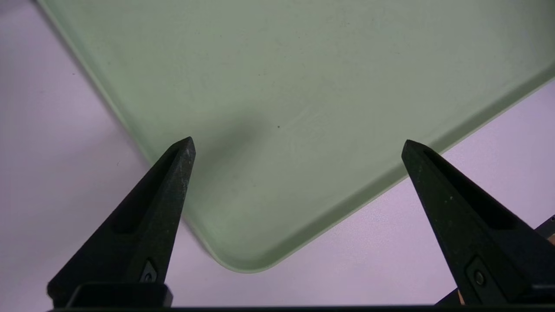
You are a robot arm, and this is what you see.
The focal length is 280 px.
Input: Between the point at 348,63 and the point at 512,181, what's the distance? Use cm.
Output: 20.9
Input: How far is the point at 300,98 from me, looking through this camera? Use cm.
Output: 21.1
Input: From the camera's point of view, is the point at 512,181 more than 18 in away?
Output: no
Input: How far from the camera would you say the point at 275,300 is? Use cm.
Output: 22.8
